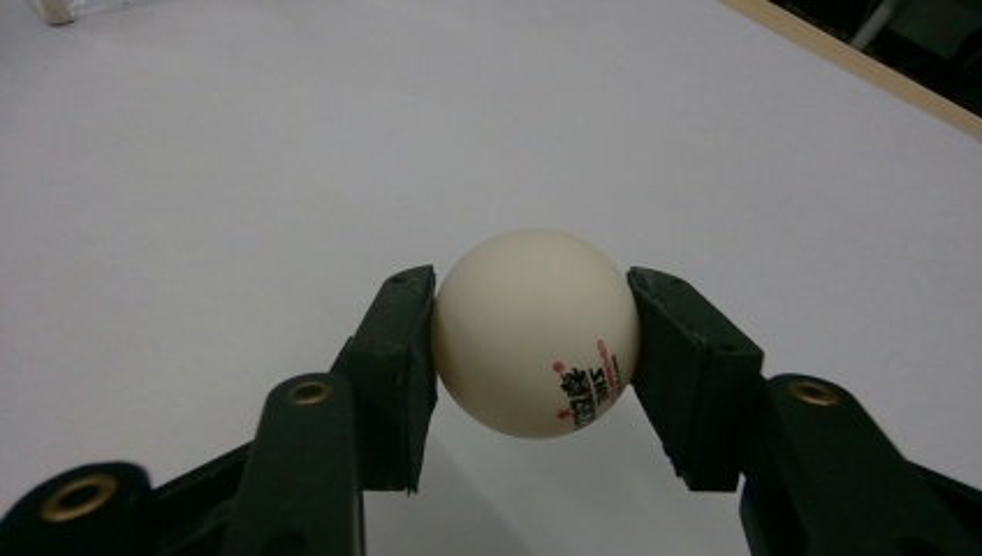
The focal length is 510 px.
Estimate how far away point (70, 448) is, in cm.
13.9
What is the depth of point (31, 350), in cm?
15.2
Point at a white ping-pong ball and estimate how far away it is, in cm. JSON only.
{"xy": [536, 348], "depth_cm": 7.7}
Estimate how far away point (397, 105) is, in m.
0.24
